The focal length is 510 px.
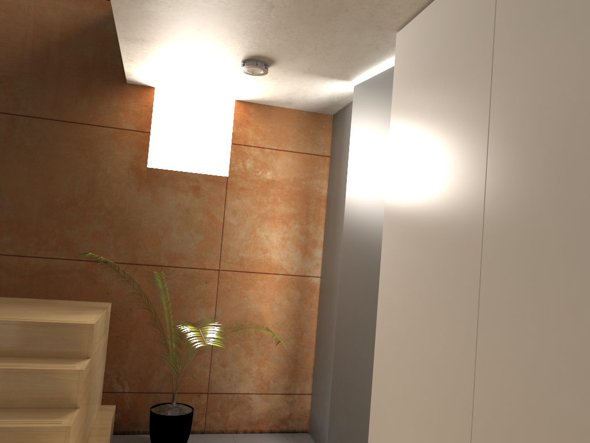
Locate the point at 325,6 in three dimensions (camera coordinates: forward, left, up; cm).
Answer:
(236, -14, 99)

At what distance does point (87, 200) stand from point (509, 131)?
2962 mm

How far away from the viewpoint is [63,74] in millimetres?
3643

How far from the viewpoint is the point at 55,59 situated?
3.63 metres

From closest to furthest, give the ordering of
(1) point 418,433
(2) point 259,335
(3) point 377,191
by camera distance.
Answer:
1. (1) point 418,433
2. (3) point 377,191
3. (2) point 259,335

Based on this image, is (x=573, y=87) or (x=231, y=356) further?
(x=231, y=356)

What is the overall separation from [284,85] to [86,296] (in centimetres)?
203

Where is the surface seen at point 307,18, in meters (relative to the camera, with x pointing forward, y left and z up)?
(2.50, -0.06, 0.99)

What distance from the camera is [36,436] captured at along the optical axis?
7.06 ft

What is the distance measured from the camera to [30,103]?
141 inches

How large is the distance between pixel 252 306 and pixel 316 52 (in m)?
1.95

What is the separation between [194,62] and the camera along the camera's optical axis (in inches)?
127

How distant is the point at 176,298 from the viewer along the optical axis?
3.78 meters

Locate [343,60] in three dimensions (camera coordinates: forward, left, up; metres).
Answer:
(3.00, -0.29, 0.94)

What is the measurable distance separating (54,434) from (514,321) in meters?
1.89

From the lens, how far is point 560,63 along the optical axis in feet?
4.72

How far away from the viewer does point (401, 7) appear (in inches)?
91.3

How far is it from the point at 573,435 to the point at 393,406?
39.7 inches

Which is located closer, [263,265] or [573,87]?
[573,87]

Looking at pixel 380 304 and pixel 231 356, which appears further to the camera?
pixel 231 356

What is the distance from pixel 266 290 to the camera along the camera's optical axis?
395 centimetres

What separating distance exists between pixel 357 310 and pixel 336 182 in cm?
120

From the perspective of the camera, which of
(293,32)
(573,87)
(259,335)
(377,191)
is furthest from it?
(259,335)
